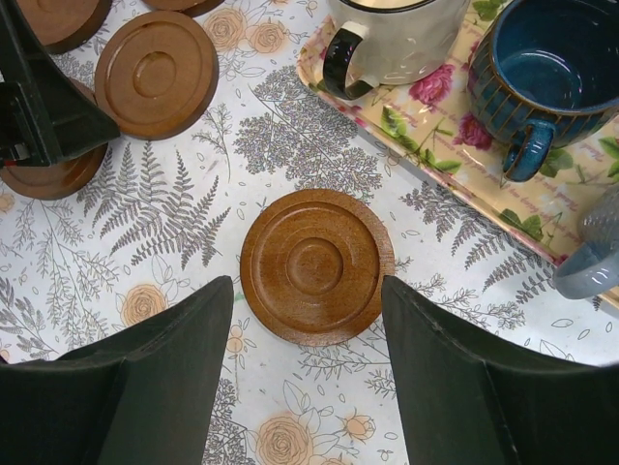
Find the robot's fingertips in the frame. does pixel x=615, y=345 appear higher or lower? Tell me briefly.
In the frame, pixel x=615, y=345 appears lower than the robot's fingertips.
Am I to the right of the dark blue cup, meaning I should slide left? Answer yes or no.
no
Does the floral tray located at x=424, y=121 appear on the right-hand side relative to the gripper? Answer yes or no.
yes
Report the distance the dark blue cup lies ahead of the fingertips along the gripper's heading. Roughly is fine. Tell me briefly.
0.15 m forward.
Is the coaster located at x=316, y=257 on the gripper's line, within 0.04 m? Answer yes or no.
no
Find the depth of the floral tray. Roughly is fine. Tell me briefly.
About 0.27 m.
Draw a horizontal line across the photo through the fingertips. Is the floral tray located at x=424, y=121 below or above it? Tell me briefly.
In the photo, the floral tray located at x=424, y=121 is above the fingertips.
